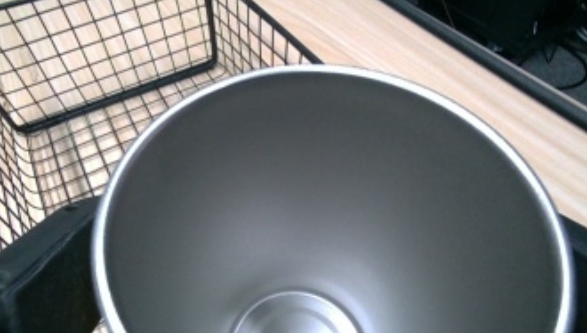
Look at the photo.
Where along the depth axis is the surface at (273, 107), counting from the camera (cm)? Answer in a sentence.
The surface at (273, 107) sits about 8.7 cm away.
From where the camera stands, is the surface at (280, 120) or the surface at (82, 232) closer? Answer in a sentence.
It looks like the surface at (82, 232) is nearer.
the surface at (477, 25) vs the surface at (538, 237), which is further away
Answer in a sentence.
The surface at (477, 25) is the more distant one.
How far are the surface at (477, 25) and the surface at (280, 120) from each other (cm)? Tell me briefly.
~157.9 cm
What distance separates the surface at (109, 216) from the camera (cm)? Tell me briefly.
Around 6.0 cm.
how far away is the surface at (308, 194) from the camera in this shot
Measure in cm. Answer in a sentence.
It's about 10.4 cm away.
